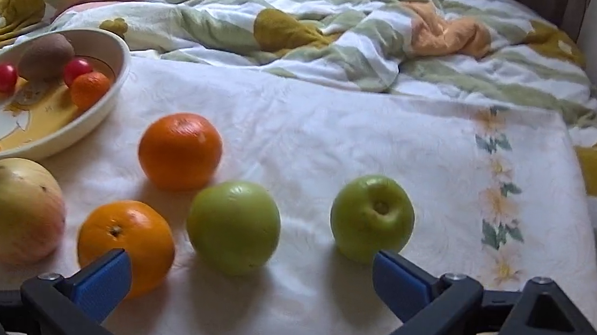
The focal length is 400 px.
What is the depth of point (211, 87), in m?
0.351
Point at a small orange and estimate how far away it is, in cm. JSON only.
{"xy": [88, 89], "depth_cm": 30.8}
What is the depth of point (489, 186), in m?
0.265
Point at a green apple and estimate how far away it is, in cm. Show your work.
Location: (234, 219)
Endpoints: (220, 183), (249, 271)
Size in the image = √((249 − 220)² + (271 − 183)²) = 93 px
Physical size ≈ 5.0 cm
Depth = focal length × physical size ÷ size in the image = 400 × 5.0 ÷ 93 = 21.5 cm
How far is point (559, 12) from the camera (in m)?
0.954
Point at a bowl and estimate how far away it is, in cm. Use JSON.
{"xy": [94, 43], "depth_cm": 37.8}
